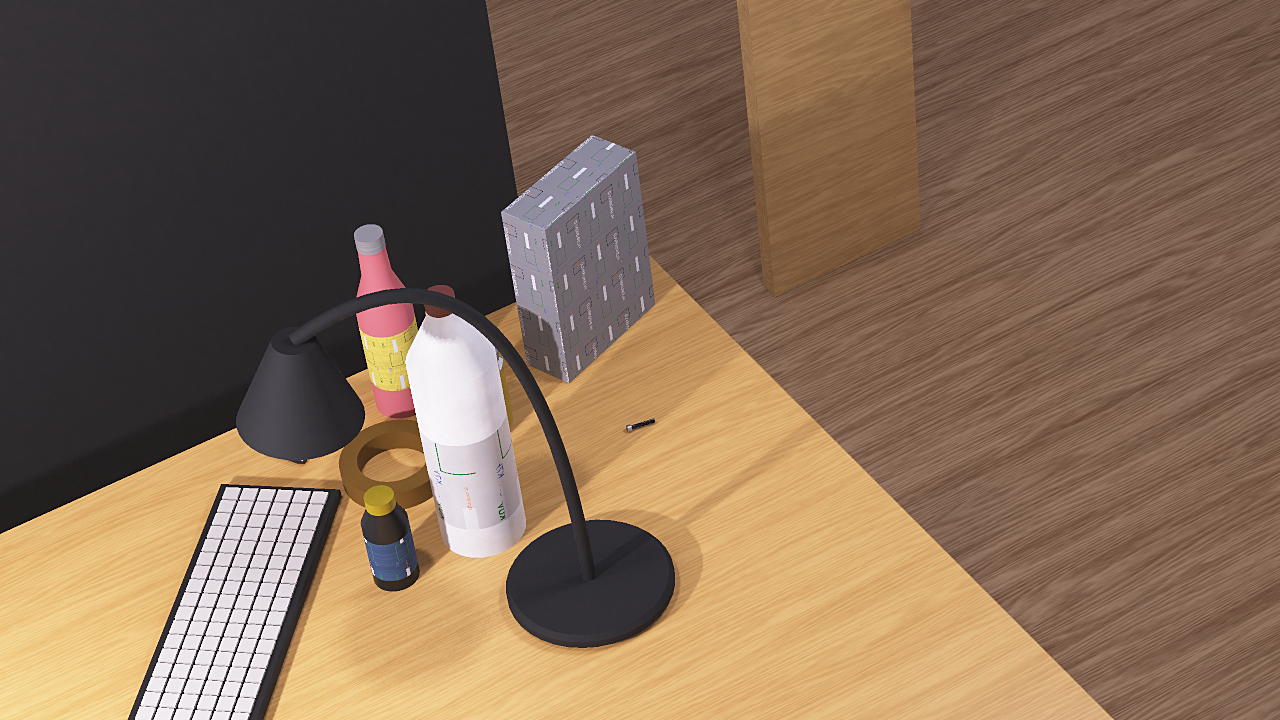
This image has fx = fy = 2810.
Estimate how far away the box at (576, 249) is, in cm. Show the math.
Actual size ≈ 23.1 cm
Edges: (565, 157), (591, 362)
Apparent size = √((591 - 565)² + (362 - 157)²) = 207 px
Distance = focal length × actual size / apparent size = 2810 × 23.1 / 207 = 313.6 cm
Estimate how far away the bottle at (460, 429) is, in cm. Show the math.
Actual size ≈ 8.6 cm
Edges: (421, 437), (507, 421)
Apparent size = √((507 - 421)² + (437 - 421)²) = 87 px
Distance = focal length × actual size / apparent size = 2810 × 8.6 / 87 = 277.8 cm
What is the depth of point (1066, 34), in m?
4.912
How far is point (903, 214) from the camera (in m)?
4.504
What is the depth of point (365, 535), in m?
2.780
